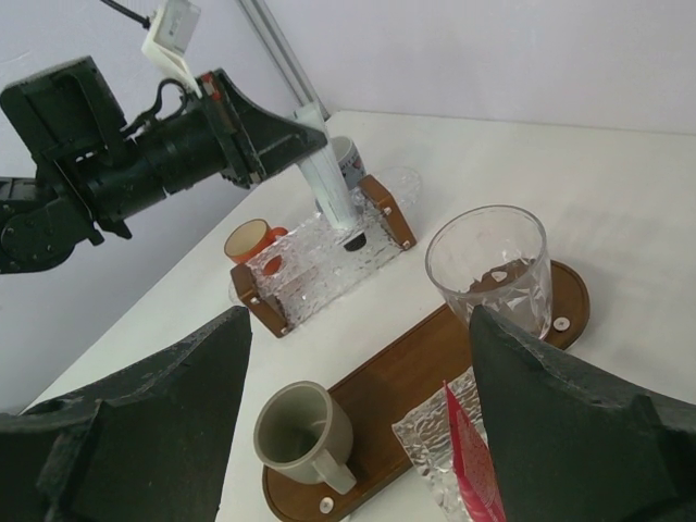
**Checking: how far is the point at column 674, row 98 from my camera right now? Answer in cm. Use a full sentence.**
Looking through the camera, the point at column 674, row 98 is about 43.6 centimetres away.

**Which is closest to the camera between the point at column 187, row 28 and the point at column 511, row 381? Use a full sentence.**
Between the point at column 511, row 381 and the point at column 187, row 28, the nearer to the camera turns out to be the point at column 511, row 381.

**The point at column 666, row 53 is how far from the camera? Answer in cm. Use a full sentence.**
The z-distance from the camera to the point at column 666, row 53 is 41.2 centimetres.

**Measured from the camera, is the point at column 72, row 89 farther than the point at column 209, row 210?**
no

